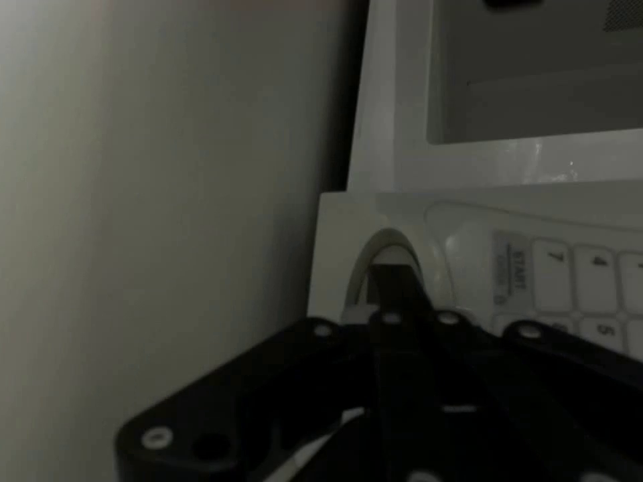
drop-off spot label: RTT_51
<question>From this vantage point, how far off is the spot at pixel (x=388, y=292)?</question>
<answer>5.7 inches.</answer>
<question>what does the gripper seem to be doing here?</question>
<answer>it seems to be pressing the rounded button on the microwave's panel, probably to open the door.</answer>
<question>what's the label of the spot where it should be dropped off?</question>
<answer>it should go to the spot labelled RTT_51.</answer>
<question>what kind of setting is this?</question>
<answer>right up close to a white microwave</answer>
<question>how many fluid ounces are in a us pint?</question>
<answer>16 us fluid ounces</answer>
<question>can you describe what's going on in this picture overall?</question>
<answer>it's a dim, sideways view of a white appliance that looks like a microwave, with a number keypad and a window. a black gripper with silver screws reaches in from the bottom, with its tip at a rounded button near the appliance's edge. a plain, pale surface fills the left side.</answer>
